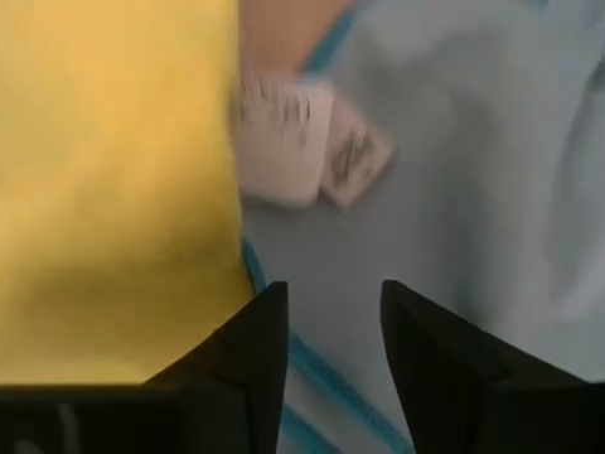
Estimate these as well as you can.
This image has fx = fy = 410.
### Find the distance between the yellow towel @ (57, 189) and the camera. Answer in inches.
4 in

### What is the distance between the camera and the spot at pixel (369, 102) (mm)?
130 mm

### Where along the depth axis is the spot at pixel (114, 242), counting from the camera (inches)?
4 in

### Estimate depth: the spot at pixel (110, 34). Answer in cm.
10 cm

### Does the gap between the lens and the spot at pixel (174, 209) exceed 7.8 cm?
Yes

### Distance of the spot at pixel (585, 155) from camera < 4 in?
No

